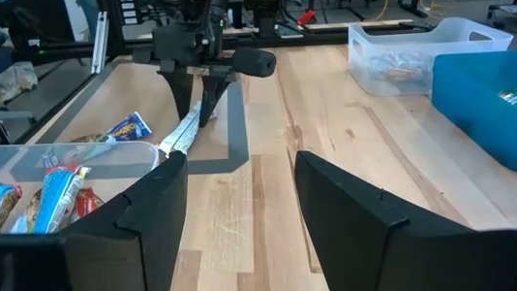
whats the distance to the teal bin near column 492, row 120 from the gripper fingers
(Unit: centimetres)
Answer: Something like 36.1cm.
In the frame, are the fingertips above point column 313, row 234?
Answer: Yes.
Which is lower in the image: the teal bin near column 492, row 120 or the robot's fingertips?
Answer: In the image, the robot's fingertips appear lower than the teal bin near column 492, row 120.
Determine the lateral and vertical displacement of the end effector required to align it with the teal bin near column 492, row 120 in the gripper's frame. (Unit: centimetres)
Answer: It's 28.3cm right and 6.7cm down in the gripper's frame.
